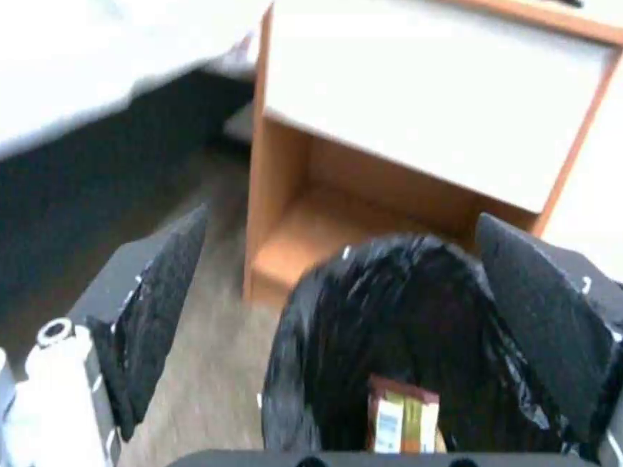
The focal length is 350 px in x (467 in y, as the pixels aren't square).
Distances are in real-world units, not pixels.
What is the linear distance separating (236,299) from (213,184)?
0.328 meters

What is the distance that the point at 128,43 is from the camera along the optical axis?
247mm

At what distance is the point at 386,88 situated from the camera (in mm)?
404

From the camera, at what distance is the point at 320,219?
0.736 m

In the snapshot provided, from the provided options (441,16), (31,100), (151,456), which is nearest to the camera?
(31,100)

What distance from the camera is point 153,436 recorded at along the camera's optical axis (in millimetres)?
465

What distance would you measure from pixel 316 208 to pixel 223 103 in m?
0.257

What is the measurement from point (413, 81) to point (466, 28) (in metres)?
0.066

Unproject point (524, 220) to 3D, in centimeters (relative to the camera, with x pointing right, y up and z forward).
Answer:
(28.3, 1.3, 45.7)

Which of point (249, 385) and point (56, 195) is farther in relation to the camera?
point (249, 385)

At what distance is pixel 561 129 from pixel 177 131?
48.3 cm

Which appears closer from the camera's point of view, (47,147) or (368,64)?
(47,147)

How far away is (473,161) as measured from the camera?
0.408 m

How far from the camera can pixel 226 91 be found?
62.5 centimetres

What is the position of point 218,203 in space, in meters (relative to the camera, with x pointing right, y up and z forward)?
(-0.225, 0.054, 0.841)

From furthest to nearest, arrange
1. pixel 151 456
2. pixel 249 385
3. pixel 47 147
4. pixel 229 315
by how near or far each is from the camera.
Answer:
pixel 229 315, pixel 249 385, pixel 151 456, pixel 47 147

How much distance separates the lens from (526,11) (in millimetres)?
334

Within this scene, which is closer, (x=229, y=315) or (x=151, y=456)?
(x=151, y=456)

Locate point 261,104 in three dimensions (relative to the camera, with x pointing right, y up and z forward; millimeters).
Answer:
(-69, 132, 473)

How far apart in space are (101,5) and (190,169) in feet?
2.389

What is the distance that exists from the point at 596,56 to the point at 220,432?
548 millimetres

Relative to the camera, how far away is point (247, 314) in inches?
24.63

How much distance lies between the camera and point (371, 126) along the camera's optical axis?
429 millimetres
